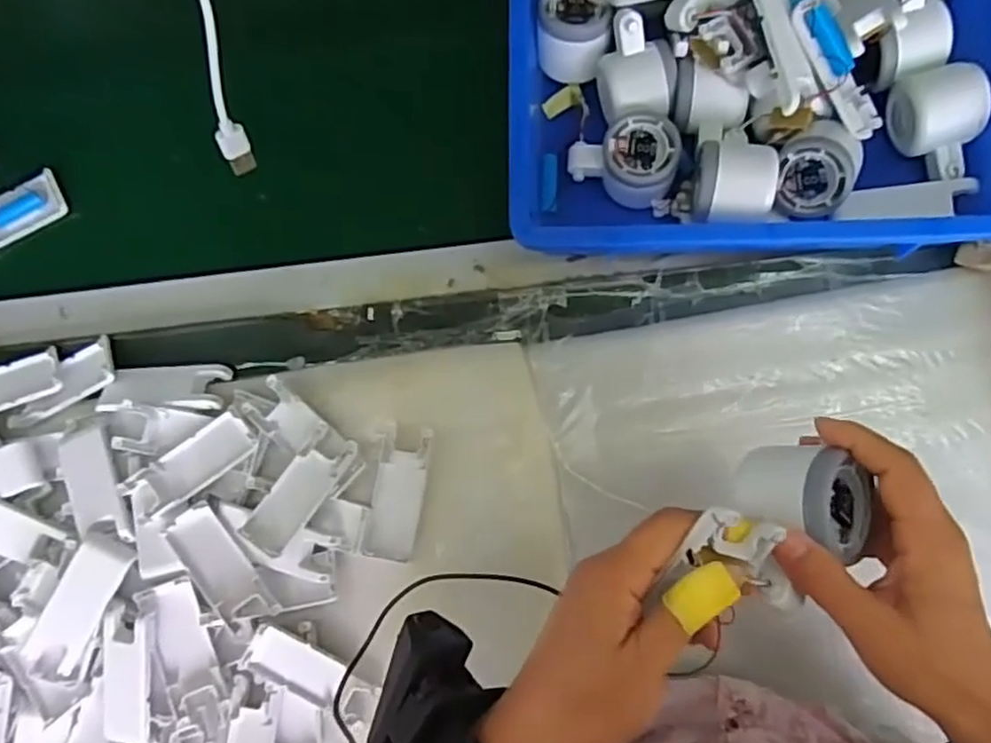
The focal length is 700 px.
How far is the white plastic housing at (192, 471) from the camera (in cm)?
54.4
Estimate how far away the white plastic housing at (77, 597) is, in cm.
51.8
